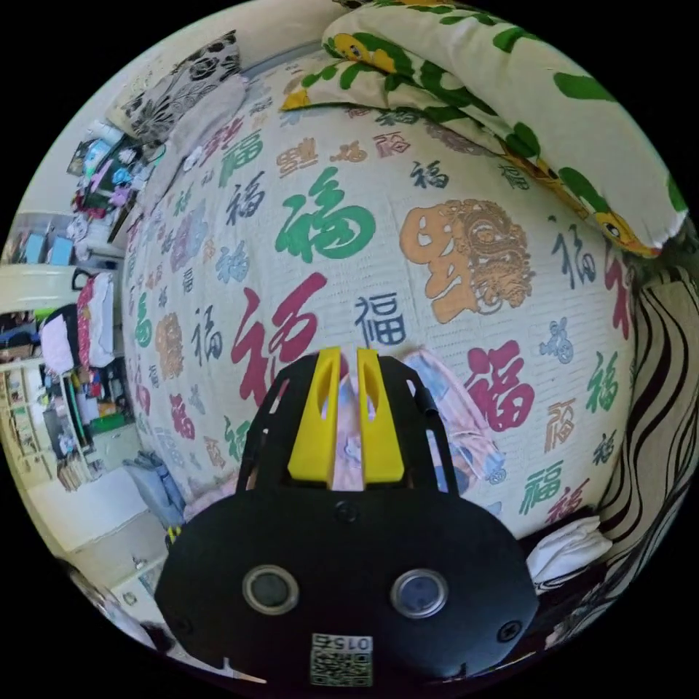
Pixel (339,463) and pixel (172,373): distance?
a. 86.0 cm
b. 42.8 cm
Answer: b
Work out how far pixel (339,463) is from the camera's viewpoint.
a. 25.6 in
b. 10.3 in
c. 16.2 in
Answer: b
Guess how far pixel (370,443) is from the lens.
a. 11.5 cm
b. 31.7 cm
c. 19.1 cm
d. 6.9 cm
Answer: d
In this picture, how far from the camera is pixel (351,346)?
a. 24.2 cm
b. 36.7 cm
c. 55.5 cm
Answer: a
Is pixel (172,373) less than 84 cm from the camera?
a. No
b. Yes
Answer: b
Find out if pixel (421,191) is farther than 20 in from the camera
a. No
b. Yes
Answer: a
